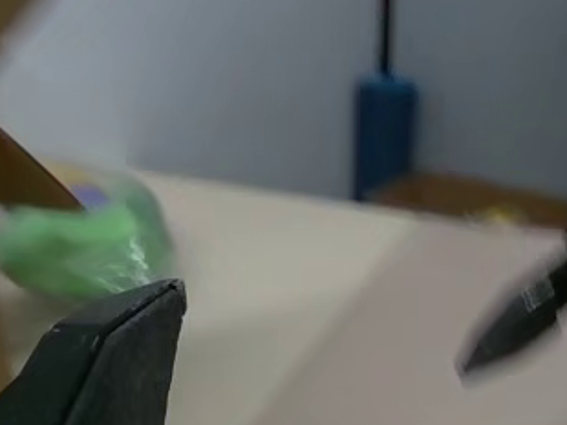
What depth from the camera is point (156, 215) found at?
2.120ft

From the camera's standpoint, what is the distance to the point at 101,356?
0.075 m

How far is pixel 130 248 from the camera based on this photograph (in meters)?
0.587

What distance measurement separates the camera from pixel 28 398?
2.73 inches

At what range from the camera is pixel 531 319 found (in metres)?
0.251

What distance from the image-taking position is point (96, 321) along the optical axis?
0.081m

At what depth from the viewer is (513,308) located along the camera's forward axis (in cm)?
25.5
